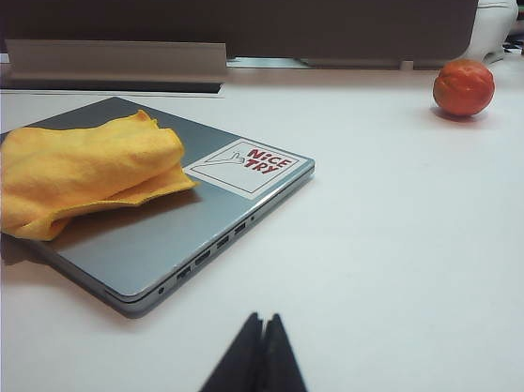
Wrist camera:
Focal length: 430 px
Still short of the laptop after the jaws advance 12 cm straight ahead?
=> Yes
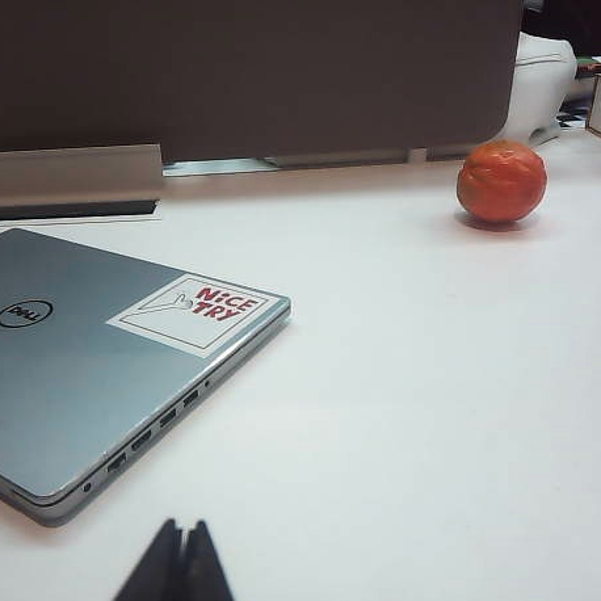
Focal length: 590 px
Still short of the laptop after the jaws advance 13 cm straight ahead?
=> Yes
